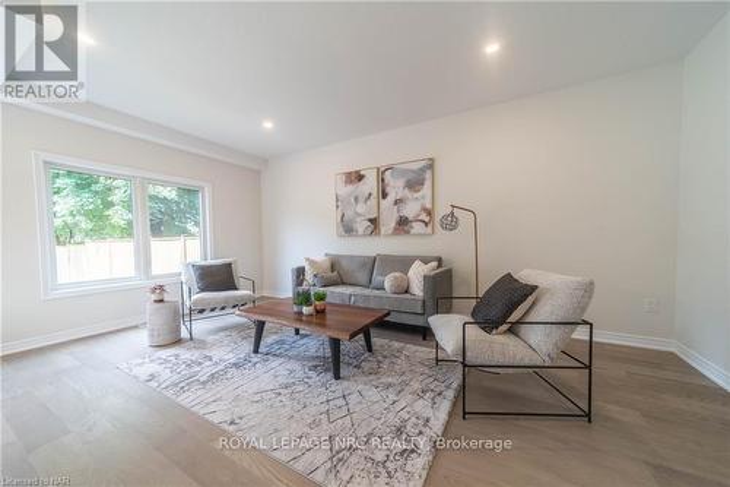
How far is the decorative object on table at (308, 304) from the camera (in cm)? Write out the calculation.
Opposite edges: (307, 290), (308, 315)
True size ≈ 23.1 cm
Apparent size = √((308 - 307)² + (315 - 290)²) = 25 px
Focal length ≈ 270 px
Distance = focal length · true size / apparent size = 270 · 23.1 / 25 = 249.5 cm
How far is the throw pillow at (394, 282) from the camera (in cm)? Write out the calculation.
Opposite edges: (383, 282), (408, 282)
True size ≈ 29.2 cm
Apparent size = 408 - 383 = 25 px
Distance = focal length · true size / apparent size = 270 · 29.2 / 25 = 315.4 cm
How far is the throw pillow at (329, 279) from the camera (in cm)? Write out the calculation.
Opposite edges: (313, 282), (340, 278)
True size ≈ 39.3 cm
Apparent size = √((340 - 313)² + (282 - 278)²) = 27 px
Distance = focal length · true size / apparent size = 270 · 39.3 / 27 = 393.0 cm
